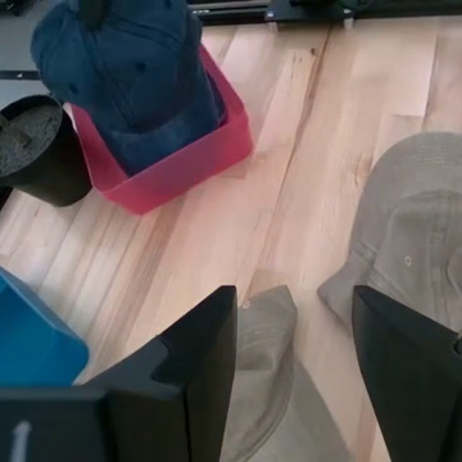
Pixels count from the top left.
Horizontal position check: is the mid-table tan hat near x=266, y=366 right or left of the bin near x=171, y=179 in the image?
right
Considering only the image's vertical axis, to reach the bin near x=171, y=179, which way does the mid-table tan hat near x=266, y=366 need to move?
up
